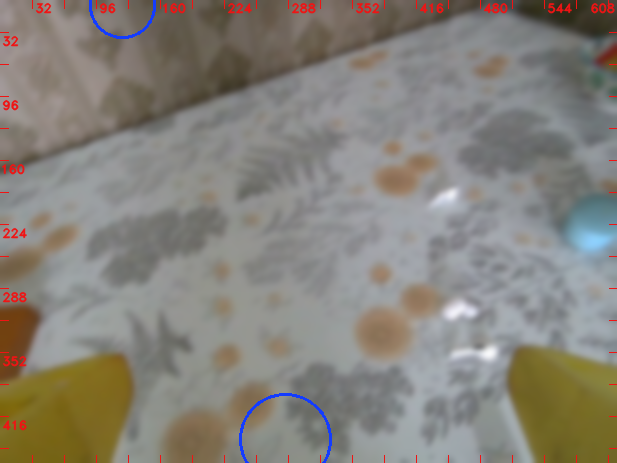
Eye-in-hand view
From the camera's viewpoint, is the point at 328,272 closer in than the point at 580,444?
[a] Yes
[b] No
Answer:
b
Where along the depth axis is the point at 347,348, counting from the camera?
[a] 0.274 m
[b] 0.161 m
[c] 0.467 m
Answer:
a
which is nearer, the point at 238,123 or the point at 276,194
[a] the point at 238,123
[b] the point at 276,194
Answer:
b
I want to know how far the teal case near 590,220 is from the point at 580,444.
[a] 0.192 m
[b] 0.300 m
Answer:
b
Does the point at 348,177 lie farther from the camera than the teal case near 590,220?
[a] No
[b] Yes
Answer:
b
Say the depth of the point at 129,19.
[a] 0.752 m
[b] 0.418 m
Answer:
b
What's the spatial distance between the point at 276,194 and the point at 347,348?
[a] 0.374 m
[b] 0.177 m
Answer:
b
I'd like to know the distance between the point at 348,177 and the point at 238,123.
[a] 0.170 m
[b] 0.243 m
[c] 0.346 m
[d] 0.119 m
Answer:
a
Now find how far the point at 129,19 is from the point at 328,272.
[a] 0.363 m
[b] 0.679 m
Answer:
a
